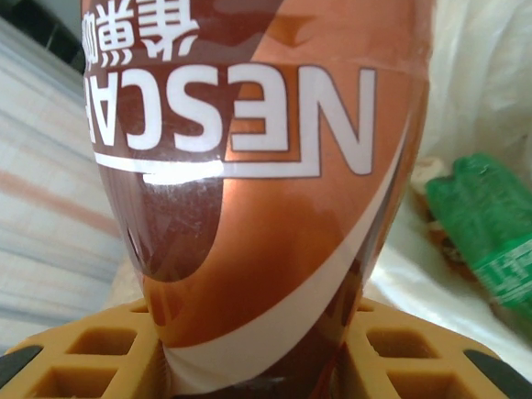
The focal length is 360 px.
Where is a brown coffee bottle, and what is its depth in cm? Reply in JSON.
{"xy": [253, 142], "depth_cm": 5.0}
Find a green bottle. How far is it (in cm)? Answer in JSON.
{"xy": [487, 225], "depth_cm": 25.9}
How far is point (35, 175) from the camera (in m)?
0.735
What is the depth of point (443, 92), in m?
0.292
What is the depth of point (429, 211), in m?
0.350
